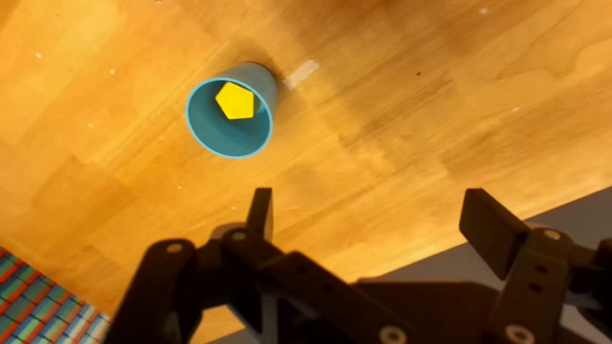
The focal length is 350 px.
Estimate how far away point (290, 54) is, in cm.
35.4
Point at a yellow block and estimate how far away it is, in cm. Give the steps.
Location: (234, 97)
Endpoints: (216, 100), (254, 100)
Apparent span = 254 - 216 = 38 px
True span ≈ 3.8 cm
Depth = focal length · true span / apparent span = 350 · 3.8 / 38 = 35.0 cm
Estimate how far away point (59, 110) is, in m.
0.42
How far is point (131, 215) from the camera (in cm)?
50.8
